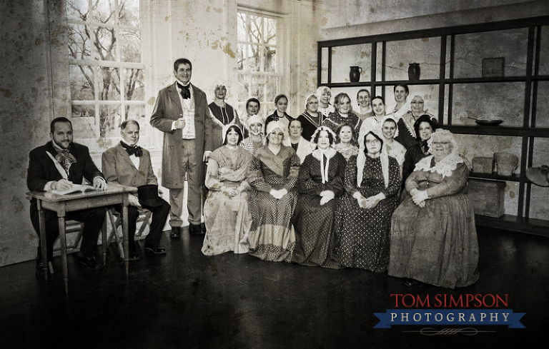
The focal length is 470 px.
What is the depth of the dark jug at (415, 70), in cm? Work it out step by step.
Opposite edges: (414, 62), (414, 80)
Actual size ~ 21.6 cm
Apparent size = 80 - 62 = 18 px
Distance from the camera = focal length * actual size / apparent size = 470 * 21.6 / 18 = 564.0 cm
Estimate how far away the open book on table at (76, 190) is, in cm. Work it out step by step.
Opposite edges: (51, 191), (93, 186)
Actual size ~ 35.7 cm
Apparent size = sqrt((93 - 51)**2 + (191 - 186)**2) = 42 px
Distance from the camera = focal length * actual size / apparent size = 470 * 35.7 / 42 = 399.5 cm
